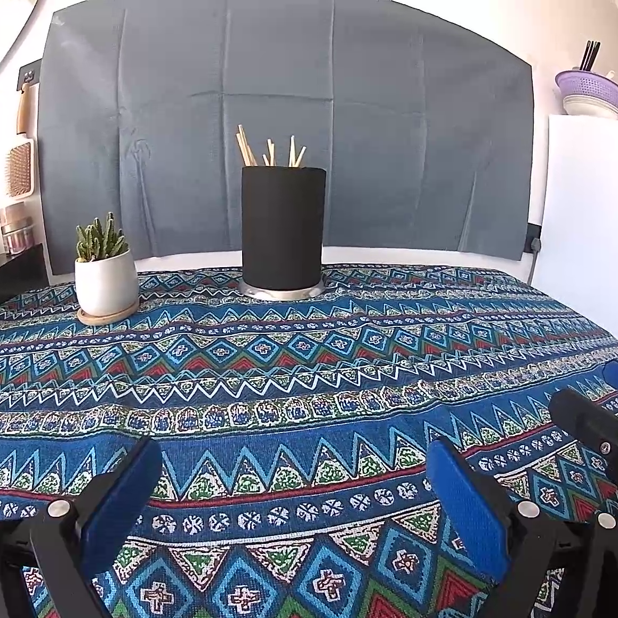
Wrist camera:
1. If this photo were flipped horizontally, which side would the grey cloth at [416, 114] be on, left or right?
left
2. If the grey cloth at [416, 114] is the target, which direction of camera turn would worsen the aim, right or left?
left
